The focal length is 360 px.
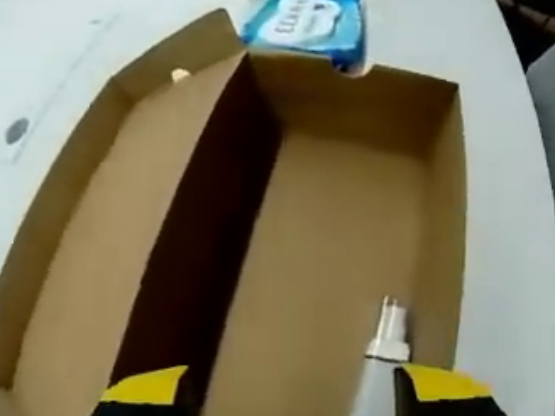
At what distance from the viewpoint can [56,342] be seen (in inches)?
7.44

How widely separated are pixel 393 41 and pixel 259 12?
0.510 ft

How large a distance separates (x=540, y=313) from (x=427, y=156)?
164 millimetres

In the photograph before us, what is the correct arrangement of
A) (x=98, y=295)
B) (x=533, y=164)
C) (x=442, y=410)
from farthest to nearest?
(x=533, y=164), (x=98, y=295), (x=442, y=410)

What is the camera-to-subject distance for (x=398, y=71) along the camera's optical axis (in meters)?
0.216

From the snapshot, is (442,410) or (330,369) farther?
(330,369)

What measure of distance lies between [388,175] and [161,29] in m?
0.344

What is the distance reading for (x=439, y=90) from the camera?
0.217 meters

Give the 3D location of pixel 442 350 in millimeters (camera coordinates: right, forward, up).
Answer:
(79, 151, -70)

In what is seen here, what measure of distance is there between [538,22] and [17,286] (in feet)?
3.606

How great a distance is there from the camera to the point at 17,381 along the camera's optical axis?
20.1cm

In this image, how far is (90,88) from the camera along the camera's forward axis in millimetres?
370

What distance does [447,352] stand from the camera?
143 millimetres

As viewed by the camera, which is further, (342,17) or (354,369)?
(342,17)

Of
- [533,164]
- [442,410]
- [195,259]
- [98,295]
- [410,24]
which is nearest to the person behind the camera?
[442,410]

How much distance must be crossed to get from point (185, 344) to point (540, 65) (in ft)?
1.538

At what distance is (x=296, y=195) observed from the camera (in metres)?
0.279

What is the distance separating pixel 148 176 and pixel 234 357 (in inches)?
5.20

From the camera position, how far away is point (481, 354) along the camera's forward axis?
213mm

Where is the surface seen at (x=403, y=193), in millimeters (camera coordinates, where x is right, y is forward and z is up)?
(101, 274, 12)

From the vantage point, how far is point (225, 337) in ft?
0.765

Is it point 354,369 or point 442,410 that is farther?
point 354,369

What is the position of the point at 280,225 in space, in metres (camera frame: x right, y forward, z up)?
(0.002, 0.269, -0.013)
